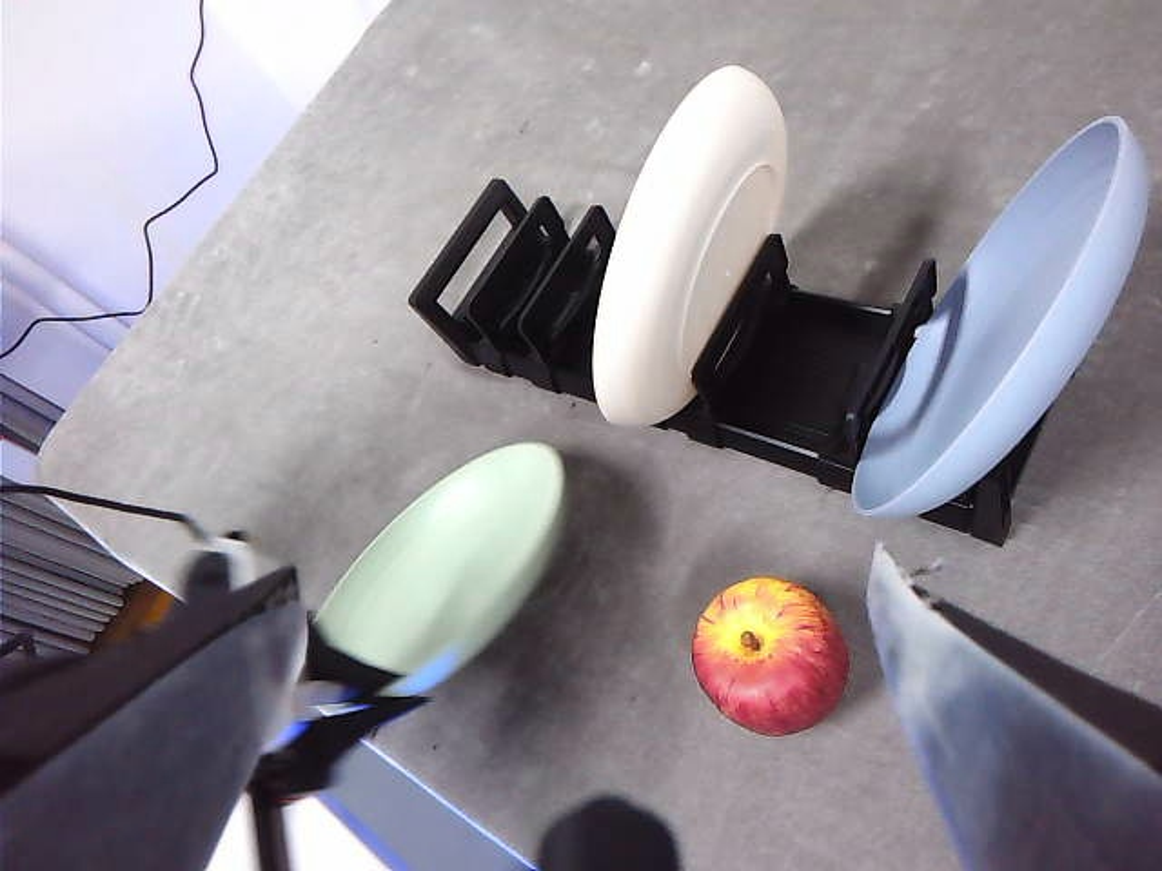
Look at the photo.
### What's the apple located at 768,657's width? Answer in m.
about 0.070 m

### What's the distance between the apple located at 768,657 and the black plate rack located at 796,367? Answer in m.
about 0.207 m

